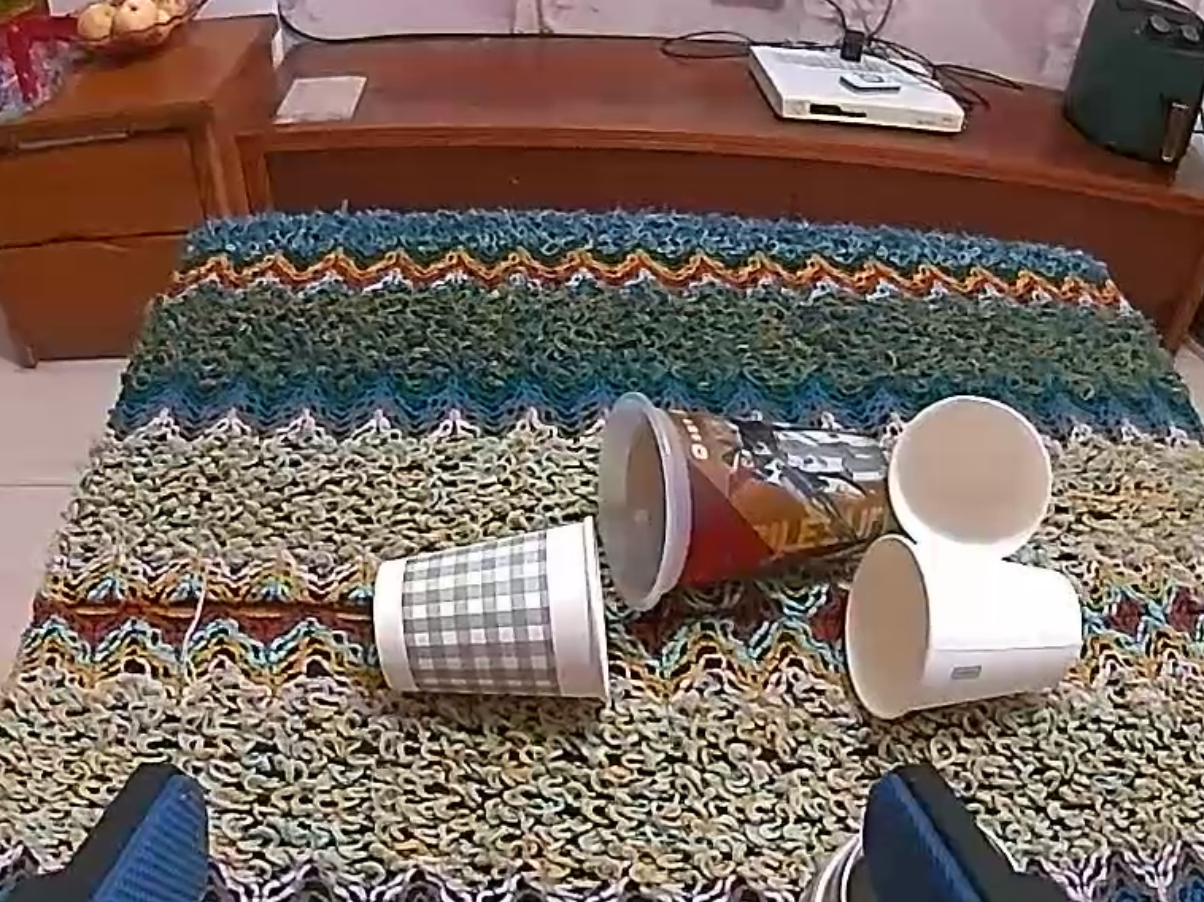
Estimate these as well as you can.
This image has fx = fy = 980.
Next: overall length of the white paper cup @ <509, 612>. (Unit: mm) Leave out the unit.
Answer: 85
For my lab report, what is the width of the white paper cup @ <509, 612> (mm)? Leave out the unit.
Answer: 56
depth of the white paper cup @ <509, 612>
(Unit: mm) Leave out the unit.
Answer: 352
